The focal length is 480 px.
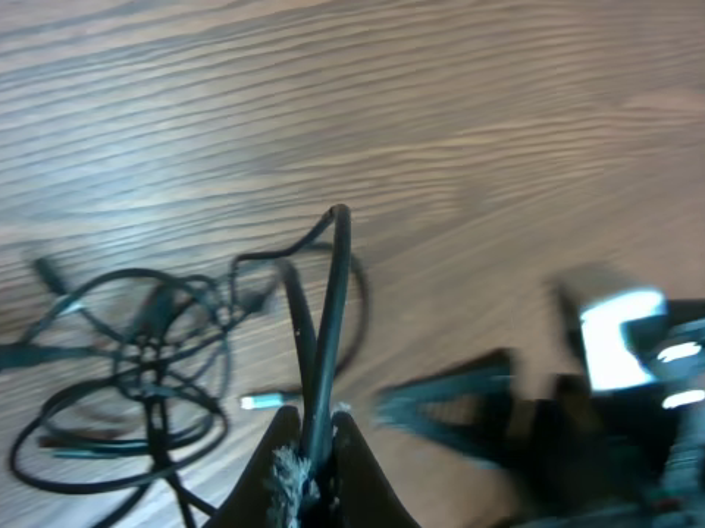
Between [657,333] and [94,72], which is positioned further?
[94,72]

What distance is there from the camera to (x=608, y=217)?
55.6 centimetres

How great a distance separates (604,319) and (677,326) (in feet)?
0.078

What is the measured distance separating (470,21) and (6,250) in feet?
1.365

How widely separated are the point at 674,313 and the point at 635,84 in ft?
1.719

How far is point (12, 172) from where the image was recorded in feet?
0.835

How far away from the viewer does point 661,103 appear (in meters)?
0.618

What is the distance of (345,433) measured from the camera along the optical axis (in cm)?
8.1

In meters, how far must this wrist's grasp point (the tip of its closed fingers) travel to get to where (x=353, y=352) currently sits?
0.282

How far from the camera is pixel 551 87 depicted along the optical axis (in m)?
0.504

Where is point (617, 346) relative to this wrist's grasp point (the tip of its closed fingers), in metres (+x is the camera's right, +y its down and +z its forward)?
(0.102, -0.004, 0.082)

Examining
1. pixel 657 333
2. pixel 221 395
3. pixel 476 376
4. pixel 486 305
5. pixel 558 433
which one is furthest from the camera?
pixel 486 305

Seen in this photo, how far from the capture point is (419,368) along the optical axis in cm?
40.9

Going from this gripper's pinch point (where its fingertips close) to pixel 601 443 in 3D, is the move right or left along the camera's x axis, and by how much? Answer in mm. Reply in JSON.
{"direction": "right", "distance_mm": 108}

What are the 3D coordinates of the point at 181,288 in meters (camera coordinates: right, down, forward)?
(-0.111, 0.016, 0.304)

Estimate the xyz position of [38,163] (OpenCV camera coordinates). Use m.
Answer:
(-0.180, -0.058, 0.261)

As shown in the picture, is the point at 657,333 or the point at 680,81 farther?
the point at 680,81

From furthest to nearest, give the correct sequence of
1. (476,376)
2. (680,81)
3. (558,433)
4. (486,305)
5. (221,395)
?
(680,81) > (486,305) > (221,395) > (476,376) > (558,433)

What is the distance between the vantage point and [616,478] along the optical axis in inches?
7.11

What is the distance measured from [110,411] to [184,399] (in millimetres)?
44

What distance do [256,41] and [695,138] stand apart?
24.42 inches

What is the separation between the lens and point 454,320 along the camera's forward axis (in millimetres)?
431

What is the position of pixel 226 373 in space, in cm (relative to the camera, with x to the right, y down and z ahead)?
(-8.6, 7.5, 32.0)

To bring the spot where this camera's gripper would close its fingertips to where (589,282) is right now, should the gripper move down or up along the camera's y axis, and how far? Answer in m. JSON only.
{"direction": "up", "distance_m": 0.027}

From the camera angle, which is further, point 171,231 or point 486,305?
point 486,305

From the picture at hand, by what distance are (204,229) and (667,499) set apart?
273 millimetres

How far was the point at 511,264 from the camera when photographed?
0.470m
